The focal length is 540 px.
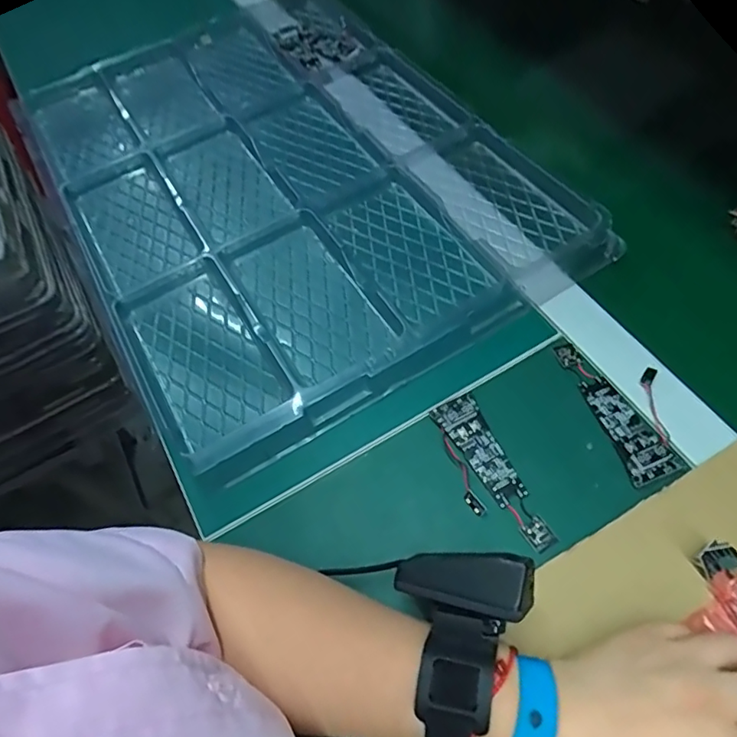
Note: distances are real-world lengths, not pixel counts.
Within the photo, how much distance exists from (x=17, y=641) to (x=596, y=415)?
34.2 centimetres

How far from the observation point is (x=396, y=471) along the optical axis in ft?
1.218

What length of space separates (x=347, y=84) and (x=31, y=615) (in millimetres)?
615

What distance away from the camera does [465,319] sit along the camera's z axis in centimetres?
41.0

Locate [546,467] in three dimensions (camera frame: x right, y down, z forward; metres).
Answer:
(0.119, 0.066, 0.359)

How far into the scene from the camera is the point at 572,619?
1.031 feet

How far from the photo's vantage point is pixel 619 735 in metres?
0.235

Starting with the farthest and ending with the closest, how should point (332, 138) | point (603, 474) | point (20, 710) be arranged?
point (332, 138) > point (603, 474) > point (20, 710)

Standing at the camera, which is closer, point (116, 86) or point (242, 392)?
point (242, 392)

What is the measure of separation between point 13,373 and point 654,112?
100.4cm

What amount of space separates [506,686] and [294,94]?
633 millimetres

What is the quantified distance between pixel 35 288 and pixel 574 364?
50.2cm

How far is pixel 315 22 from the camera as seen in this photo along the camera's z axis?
2.434ft

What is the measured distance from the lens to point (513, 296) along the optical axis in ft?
1.396

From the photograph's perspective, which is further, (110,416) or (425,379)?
(110,416)

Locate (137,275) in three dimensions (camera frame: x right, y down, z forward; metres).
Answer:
(-0.212, -0.085, 0.511)

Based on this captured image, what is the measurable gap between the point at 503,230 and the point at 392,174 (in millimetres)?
124

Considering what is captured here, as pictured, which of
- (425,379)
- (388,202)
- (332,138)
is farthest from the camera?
(332,138)

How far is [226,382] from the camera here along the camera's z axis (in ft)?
1.396

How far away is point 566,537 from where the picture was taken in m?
0.335

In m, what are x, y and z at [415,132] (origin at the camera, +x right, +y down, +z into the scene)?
(0.051, -0.253, 0.593)

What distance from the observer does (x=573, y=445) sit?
367mm

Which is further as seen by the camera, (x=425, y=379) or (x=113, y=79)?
(x=113, y=79)
